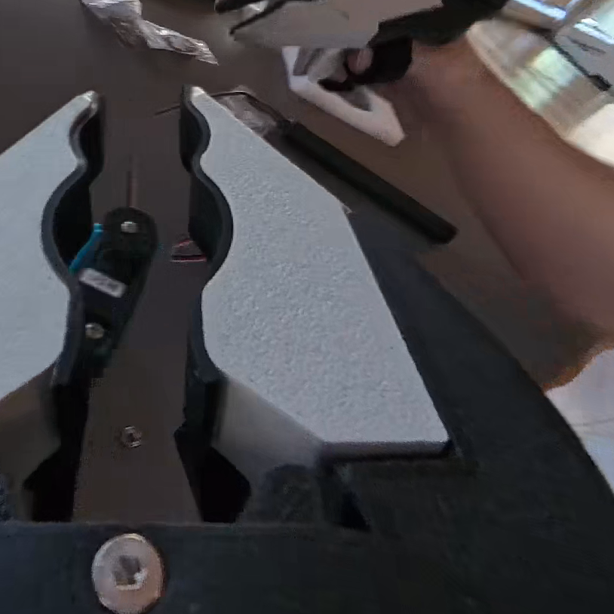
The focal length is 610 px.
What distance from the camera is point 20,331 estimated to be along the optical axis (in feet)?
0.24

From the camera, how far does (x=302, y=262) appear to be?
9.0 centimetres

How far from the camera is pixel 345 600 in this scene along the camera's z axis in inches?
2.30

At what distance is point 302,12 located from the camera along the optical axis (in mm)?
248

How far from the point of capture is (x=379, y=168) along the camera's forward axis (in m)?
0.52
